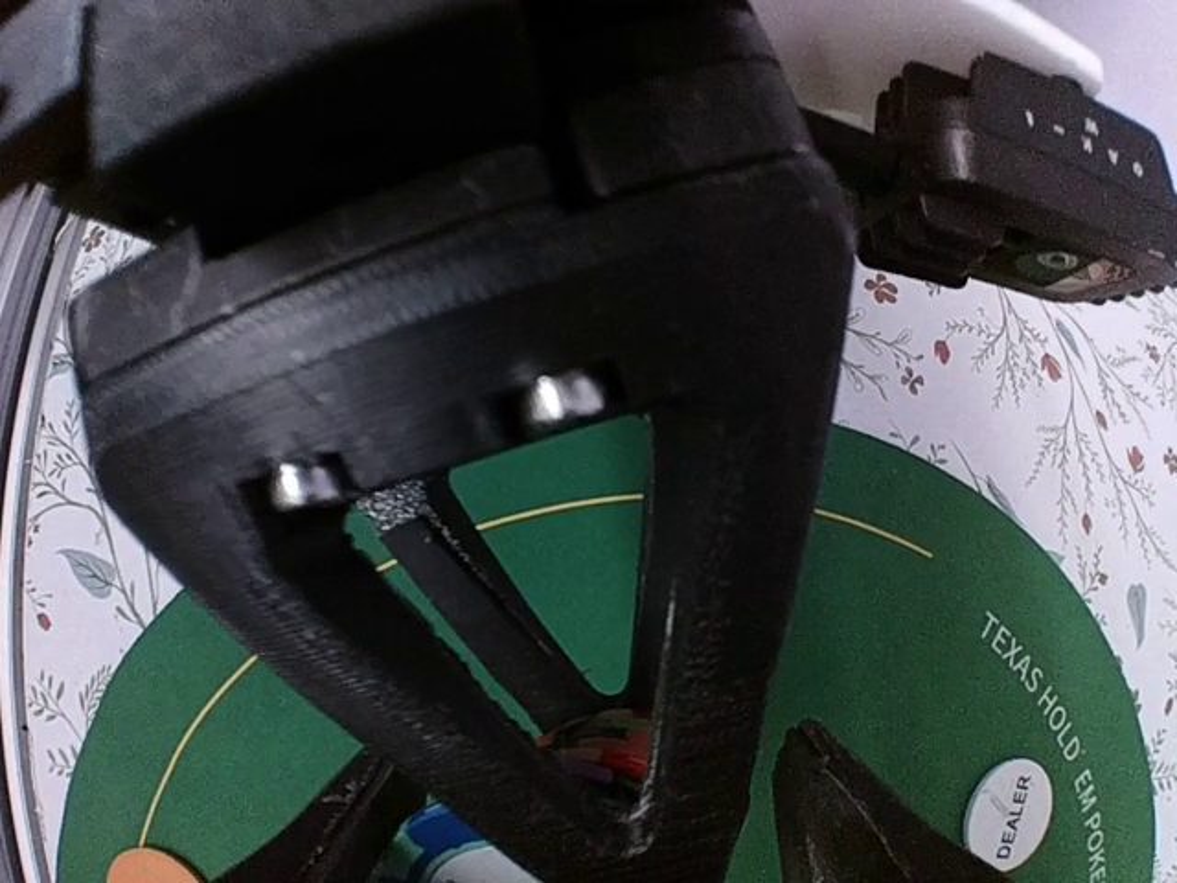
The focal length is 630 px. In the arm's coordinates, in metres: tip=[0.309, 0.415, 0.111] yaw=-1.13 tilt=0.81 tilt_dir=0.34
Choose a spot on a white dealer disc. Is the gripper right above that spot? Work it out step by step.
White dealer disc: pixel (1006, 819)
Where the gripper would land: (599, 757)
Offset right in the picture ≈ 0.171 m
Offset up in the picture ≈ -0.065 m
Picture right, in the arm's axes = (cos(yaw), sin(yaw)) = (cos(-1.13), sin(-1.13)) = (0.427, -0.904)
Picture up, in the arm's axes = (-sin(yaw), cos(yaw)) = (0.904, 0.427)
Move = offset right · picture right + offset up · picture up = 0.171 · (0.427, -0.904) + (-0.065) · (0.904, 0.427) = (0.014, -0.182) m
Target = tip + move = (0.309, 0.415) + (0.014, -0.182) = (0.323, 0.233) m
Distance to move = √(0.014² + (-0.182)²) = 0.183 m
Lined up (within 0.02 m)? 0.183 ≥ 0.02, so no
